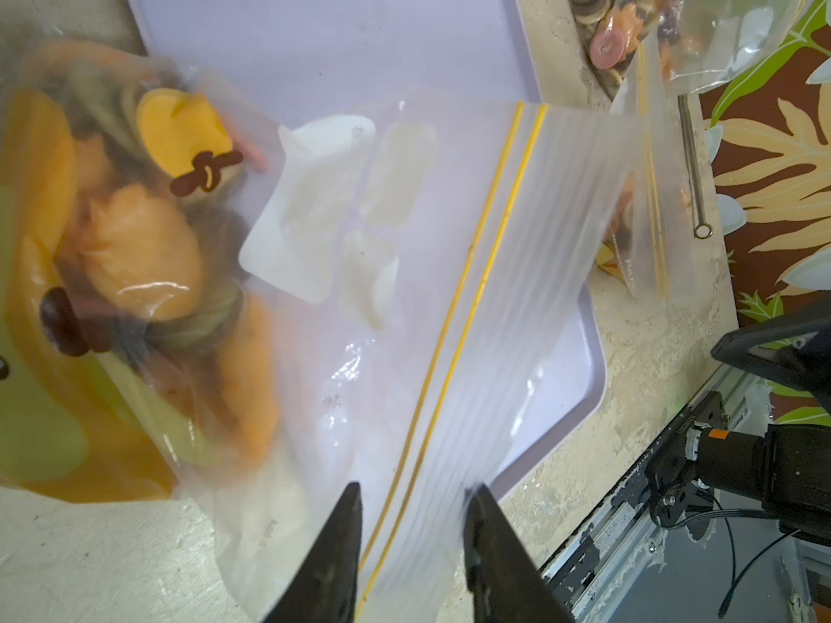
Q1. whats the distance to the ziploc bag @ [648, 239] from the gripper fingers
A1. The gap between the jaw tips and the ziploc bag @ [648, 239] is about 279 mm.

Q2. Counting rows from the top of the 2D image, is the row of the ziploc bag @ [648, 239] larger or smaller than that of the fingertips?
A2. The row number is smaller for the ziploc bag @ [648, 239].

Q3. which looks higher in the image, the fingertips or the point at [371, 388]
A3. In the image, the point at [371, 388] appears higher than the fingertips.

